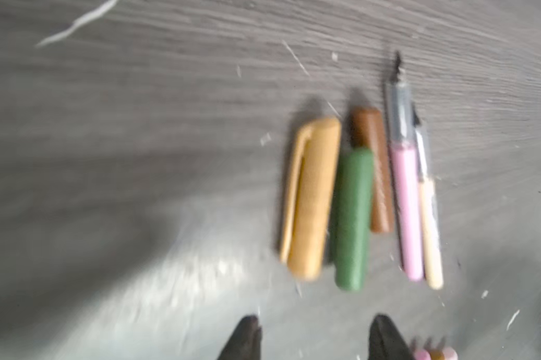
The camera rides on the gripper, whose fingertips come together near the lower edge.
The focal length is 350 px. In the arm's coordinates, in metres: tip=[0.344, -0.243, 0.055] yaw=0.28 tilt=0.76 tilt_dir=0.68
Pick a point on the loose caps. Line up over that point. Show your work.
Loose caps: pixel (352, 212)
Going straight down, the gripper lands at: (230, 272)
Gap right in the picture ~ 0.051 m
Gap up in the picture ~ 0.011 m
Picture right, in the arm's axes = (cos(yaw), sin(yaw)) = (cos(0.28), sin(0.28)) = (0.961, 0.276)
Picture up, in the arm's axes = (-sin(yaw), cos(yaw)) = (-0.276, 0.961)
Move = gap right * picture right + gap up * picture up = 0.051 * (0.961, 0.276) + 0.011 * (-0.276, 0.961) = (0.046, 0.025) m
Goal = tip + move = (0.344, -0.243) + (0.046, 0.025) = (0.390, -0.218) m
Length of the move = sqrt(0.046**2 + 0.025**2) = 0.052 m
Already lined up (within 0.02 m)? 0.052 >= 0.02, so no
